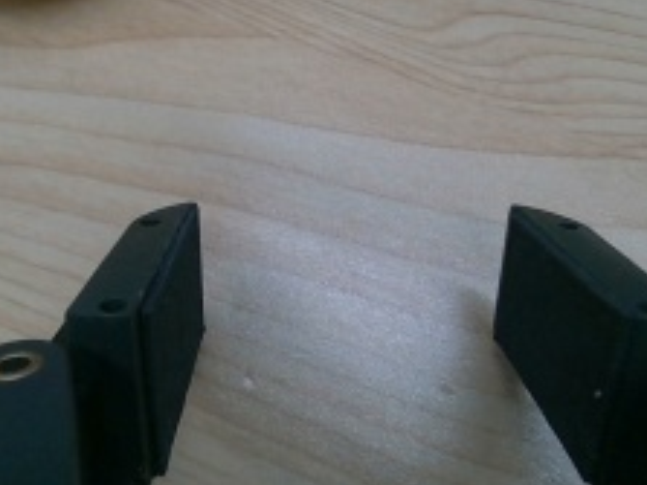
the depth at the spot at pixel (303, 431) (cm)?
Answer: 10.3 cm
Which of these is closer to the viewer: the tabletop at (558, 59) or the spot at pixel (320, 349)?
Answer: the spot at pixel (320, 349)
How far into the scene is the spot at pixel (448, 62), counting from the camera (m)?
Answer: 0.138 m
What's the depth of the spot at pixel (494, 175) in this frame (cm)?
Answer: 12.5 cm
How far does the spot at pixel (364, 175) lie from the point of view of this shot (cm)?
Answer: 12.5 cm
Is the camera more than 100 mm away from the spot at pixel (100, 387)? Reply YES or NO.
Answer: NO
